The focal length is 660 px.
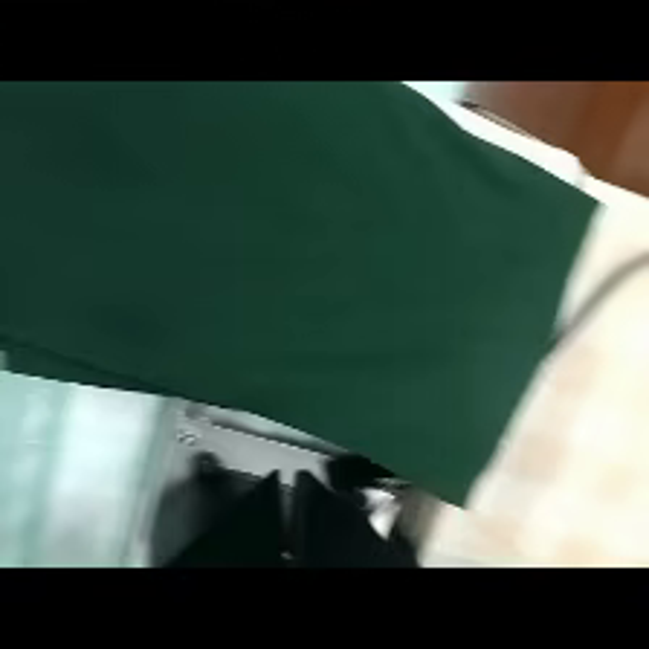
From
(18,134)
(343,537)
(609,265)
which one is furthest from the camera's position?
(609,265)

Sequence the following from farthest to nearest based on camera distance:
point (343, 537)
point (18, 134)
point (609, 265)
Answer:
point (609, 265) > point (18, 134) > point (343, 537)

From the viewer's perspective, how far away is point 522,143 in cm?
40.4

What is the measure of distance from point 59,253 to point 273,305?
114mm

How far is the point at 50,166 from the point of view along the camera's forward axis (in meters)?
0.326

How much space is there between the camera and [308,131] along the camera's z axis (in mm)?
338

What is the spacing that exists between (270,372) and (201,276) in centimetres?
6.8

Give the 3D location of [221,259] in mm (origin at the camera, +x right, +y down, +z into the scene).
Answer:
(-32, -54, 352)

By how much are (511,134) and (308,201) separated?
5.73 inches

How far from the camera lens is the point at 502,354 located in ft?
1.352

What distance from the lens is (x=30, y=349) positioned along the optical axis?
0.353 m

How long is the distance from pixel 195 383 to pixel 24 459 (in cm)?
14.0

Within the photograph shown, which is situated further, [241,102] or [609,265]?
[609,265]

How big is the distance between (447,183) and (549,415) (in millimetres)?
192

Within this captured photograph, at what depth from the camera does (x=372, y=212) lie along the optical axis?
36.0 centimetres

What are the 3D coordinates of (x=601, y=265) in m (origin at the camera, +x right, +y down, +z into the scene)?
(0.207, -0.062, 0.432)

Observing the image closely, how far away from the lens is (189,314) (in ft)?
1.177

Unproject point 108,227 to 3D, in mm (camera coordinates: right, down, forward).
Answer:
(-88, -68, 337)

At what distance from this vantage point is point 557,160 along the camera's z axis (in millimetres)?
413

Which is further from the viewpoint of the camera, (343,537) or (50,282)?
(50,282)

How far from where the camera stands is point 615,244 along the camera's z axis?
42.9cm

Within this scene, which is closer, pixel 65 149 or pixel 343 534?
pixel 343 534

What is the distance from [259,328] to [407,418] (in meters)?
0.111
